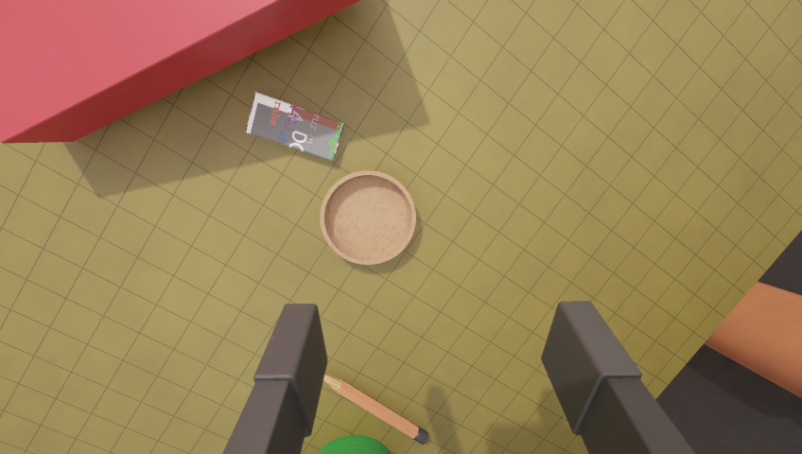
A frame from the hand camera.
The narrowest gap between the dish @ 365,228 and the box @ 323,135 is 1.2cm.
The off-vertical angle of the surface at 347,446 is 6 degrees.
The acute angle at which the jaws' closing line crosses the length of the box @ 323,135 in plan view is 19 degrees.
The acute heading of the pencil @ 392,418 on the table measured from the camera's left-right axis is 39 degrees.
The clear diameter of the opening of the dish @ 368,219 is 5.7cm.
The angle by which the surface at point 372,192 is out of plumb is 90 degrees.
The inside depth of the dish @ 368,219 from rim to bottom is 1.0cm.
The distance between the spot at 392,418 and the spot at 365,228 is 15.0cm.
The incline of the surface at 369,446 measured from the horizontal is 84 degrees.
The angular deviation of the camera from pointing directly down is 14 degrees.
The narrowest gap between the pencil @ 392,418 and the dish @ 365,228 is 9.0cm.
